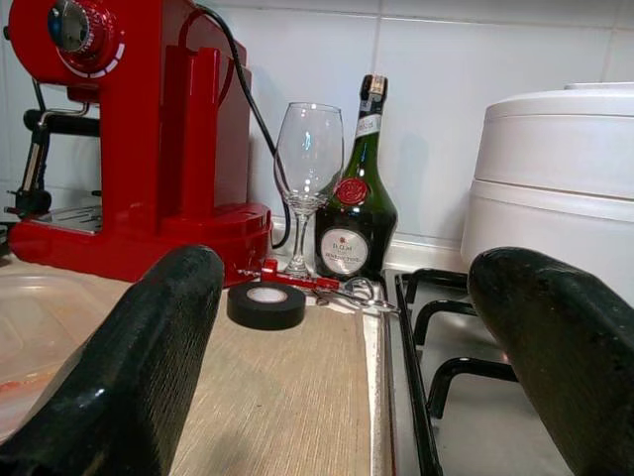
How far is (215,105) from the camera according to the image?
412mm

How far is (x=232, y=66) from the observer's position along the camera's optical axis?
0.44 m

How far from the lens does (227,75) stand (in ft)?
1.40

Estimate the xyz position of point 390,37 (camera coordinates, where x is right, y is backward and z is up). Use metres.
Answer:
(0.096, -0.528, 0.259)

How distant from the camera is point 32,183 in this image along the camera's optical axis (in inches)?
17.67

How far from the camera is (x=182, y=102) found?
1.301 ft

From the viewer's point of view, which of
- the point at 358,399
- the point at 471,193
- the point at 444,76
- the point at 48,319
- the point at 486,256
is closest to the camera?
the point at 486,256

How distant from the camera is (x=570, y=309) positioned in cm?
6.9

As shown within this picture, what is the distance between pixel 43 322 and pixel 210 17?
328 mm

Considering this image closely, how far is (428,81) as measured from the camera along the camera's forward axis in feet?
1.74

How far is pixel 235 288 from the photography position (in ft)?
1.23

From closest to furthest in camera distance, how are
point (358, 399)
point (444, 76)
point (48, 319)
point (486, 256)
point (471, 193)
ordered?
point (486, 256) < point (358, 399) < point (48, 319) < point (471, 193) < point (444, 76)

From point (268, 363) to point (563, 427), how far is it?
0.739ft

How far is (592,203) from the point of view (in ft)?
0.98

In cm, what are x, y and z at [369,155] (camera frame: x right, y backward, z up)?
(6.0, -47.0, 9.2)

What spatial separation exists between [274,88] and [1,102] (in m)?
0.44

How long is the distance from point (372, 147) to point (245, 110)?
163 millimetres

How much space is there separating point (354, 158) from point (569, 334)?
16.48 inches

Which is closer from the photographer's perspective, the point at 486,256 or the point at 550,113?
the point at 486,256

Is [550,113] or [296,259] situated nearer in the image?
[550,113]

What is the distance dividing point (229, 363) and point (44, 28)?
0.36m

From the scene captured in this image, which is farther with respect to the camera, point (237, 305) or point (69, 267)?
point (69, 267)

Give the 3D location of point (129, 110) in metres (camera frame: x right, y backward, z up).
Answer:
(-0.177, -0.376, 0.115)
